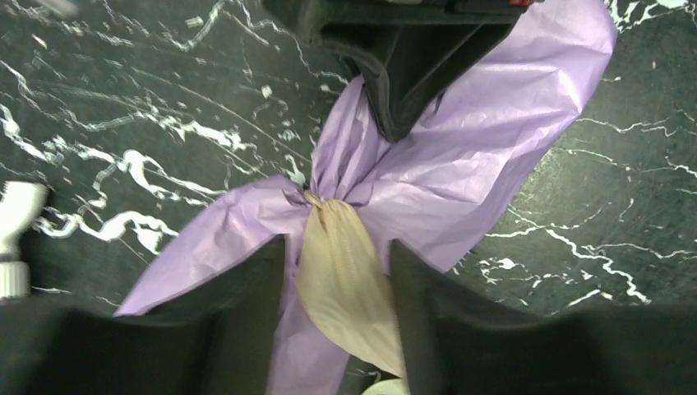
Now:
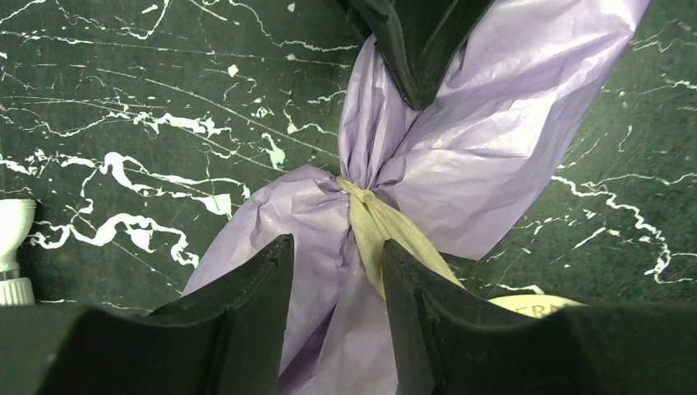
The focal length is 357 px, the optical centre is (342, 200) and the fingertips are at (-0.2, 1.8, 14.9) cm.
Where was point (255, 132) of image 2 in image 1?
[279, 152]
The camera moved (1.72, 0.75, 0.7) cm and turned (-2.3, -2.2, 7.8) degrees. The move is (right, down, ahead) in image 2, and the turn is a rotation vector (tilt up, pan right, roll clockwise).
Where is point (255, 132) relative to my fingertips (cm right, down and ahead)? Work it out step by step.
Same point in image 1: (279, 152)
Lens distortion: small
Corrected for the turn = (279, 152) rotated by (2.3, 2.2, -7.8) degrees = (286, 146)
Parallax in x = 286 - 255 = 31 px
Pixels from centre = 286 - 342 = -56 px
Depth = (focal length × move right - pixels from centre × move ahead) / parallax = (357 × 1.72 - (-56) × 0.7) / 31 = (614.04 - (-39.2)) / 31 = 653.24 / 31 = 21.1 cm
Right of the camera = (x - centre x) × depth / focal length = (255 - 342) × 21.1 / 357 = -5.1 cm
Down from the camera = (y - centre y) × depth / focal length = (132 - 200) × 21.1 / 357 = -4.0 cm
Offset = (right, down, depth) - fingertips = (-5.1, -4.0, 21.1) - (-0.2, 1.8, 14.9) = (-4.9, -5.8, 6.2) cm
Between the fingers? no
